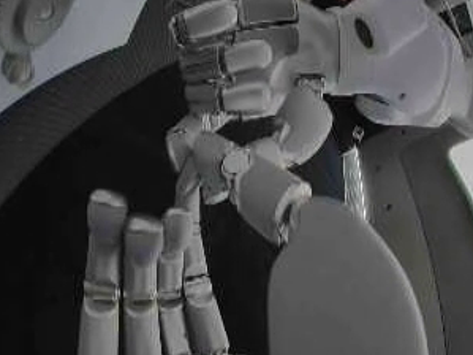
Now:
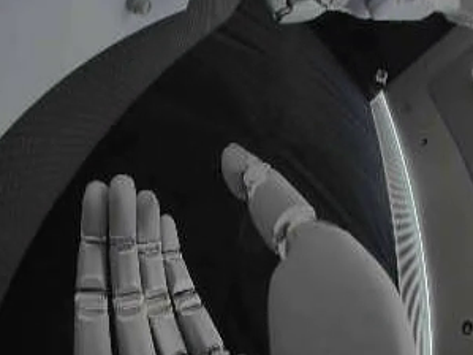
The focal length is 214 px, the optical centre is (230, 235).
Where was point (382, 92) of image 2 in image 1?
[356, 148]
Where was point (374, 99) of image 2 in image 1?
[347, 151]
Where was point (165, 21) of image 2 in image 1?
[91, 60]
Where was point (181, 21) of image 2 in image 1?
[121, 55]
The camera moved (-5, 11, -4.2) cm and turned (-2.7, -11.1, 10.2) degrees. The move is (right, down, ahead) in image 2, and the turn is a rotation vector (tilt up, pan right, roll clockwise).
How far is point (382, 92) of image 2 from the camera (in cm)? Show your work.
In image 1: (356, 148)
Lens distortion: too large to triangulate
Estimated depth: about 214.4 cm
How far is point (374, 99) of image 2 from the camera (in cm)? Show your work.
In image 1: (347, 151)
Lens distortion: too large to triangulate
Estimated depth: about 226.0 cm
